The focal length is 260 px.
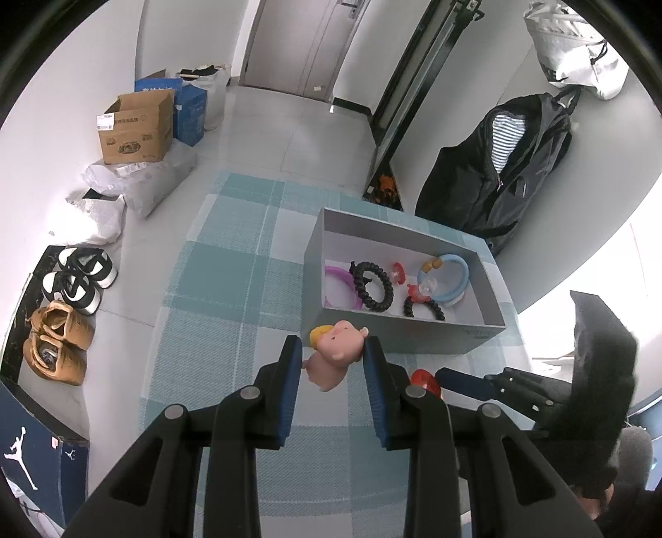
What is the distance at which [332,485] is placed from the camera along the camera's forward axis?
139 millimetres

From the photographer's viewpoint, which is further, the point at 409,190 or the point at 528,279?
the point at 409,190

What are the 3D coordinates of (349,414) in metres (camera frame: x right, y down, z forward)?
(0.015, 0.101, 0.176)

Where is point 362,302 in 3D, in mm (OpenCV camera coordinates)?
(29, 18, 232)

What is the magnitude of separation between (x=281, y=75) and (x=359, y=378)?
95.68 inches

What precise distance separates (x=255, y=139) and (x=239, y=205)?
3.760ft

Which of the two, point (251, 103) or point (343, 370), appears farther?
point (251, 103)

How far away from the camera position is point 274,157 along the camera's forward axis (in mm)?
1094

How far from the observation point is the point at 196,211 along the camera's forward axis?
0.77 m

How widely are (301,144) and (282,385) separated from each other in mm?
1417

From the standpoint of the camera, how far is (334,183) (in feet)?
3.63

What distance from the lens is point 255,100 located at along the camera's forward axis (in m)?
1.51

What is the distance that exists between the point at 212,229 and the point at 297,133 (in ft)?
4.51

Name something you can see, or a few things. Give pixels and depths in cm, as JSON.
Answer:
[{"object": "box", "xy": [414, 337], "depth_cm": 19.2}, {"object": "pig", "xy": [335, 358], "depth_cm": 11.4}, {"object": "checked desk", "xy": [232, 298], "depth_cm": 20.0}]

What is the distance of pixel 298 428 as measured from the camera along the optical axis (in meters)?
0.16

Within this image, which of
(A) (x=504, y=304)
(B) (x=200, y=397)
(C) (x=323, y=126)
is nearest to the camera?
(B) (x=200, y=397)

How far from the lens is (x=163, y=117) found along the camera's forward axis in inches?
22.88

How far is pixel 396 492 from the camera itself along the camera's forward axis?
5.70 inches
